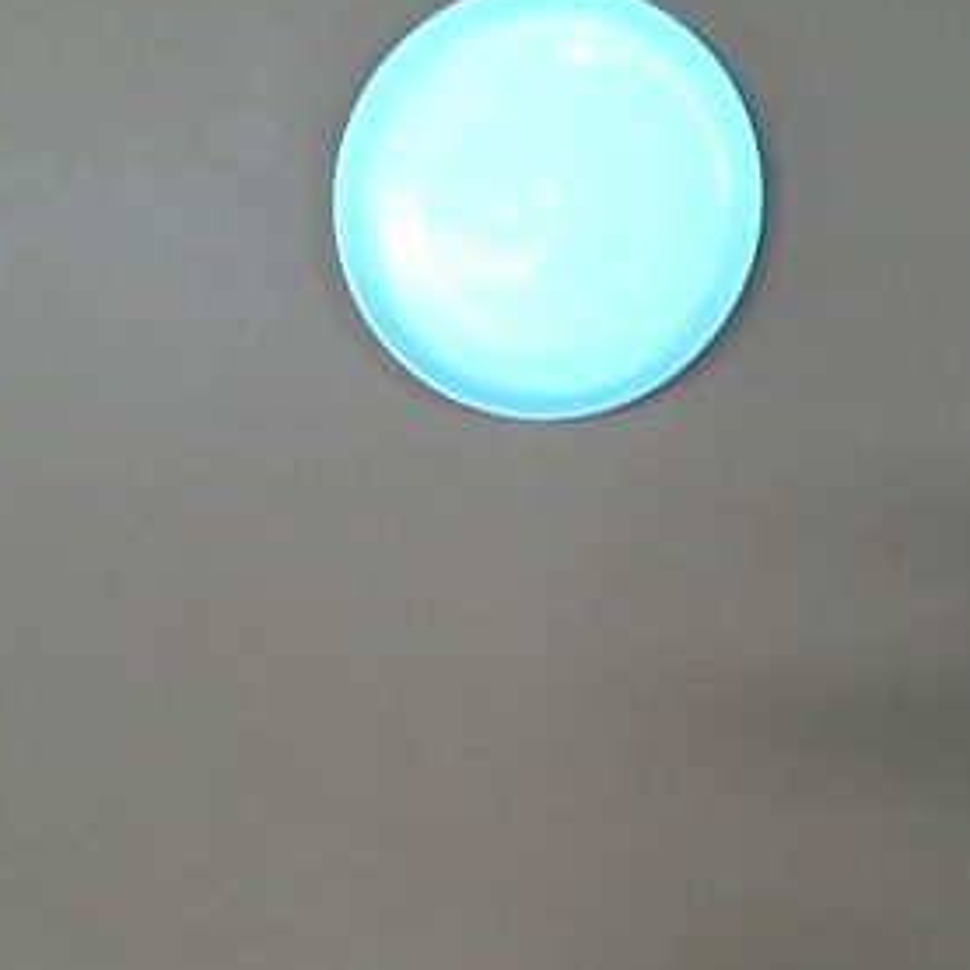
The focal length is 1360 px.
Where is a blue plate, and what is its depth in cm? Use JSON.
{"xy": [551, 176], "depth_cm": 59.7}
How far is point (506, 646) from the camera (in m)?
0.64
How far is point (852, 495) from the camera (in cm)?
60.7
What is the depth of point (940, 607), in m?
0.61
